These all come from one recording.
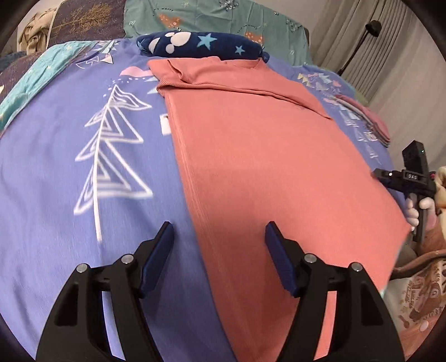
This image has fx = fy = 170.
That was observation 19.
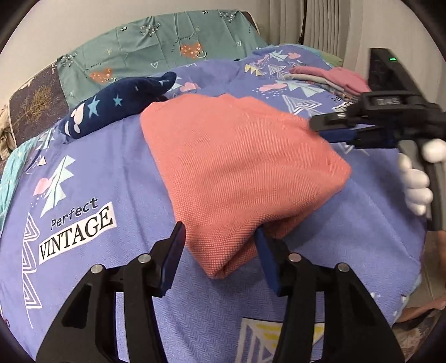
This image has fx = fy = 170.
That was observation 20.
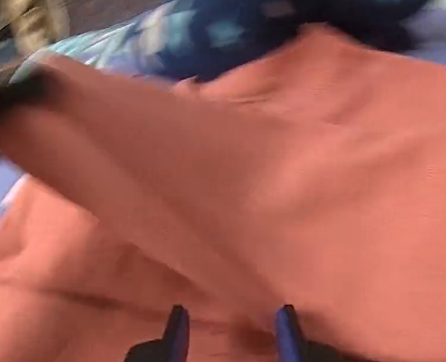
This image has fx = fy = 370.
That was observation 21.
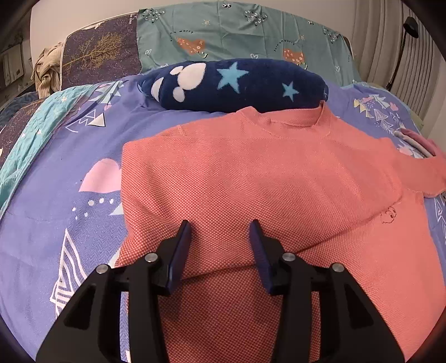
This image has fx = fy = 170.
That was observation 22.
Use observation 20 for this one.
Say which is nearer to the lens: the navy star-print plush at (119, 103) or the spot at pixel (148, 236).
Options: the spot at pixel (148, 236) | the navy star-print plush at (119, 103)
the spot at pixel (148, 236)
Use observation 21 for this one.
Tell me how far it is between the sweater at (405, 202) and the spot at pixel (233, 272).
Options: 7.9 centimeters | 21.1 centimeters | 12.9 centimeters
7.9 centimeters
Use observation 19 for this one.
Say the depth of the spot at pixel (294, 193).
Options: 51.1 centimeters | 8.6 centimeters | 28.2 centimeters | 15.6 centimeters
15.6 centimeters
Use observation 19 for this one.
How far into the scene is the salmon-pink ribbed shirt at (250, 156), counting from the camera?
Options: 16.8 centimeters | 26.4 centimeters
16.8 centimeters
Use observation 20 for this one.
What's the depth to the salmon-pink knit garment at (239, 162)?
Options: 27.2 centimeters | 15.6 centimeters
15.6 centimeters
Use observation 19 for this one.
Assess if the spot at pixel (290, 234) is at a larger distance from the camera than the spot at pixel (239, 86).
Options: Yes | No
No
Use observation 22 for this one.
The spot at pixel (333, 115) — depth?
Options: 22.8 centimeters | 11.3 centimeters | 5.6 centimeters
22.8 centimeters
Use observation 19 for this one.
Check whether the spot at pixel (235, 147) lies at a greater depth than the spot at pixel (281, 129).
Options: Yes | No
No
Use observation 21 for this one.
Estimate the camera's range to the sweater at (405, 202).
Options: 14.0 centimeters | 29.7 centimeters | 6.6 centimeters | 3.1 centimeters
14.0 centimeters
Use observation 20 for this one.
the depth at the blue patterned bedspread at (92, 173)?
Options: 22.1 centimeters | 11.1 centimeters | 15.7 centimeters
22.1 centimeters
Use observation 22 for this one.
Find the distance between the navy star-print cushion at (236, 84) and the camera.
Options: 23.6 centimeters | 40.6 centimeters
23.6 centimeters
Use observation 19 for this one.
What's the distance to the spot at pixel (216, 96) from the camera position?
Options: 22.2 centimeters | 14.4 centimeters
22.2 centimeters
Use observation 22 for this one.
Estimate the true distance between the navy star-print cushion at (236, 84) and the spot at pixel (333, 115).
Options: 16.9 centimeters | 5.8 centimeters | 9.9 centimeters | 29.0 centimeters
16.9 centimeters
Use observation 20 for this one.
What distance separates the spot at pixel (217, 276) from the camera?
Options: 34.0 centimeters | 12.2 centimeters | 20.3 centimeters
12.2 centimeters
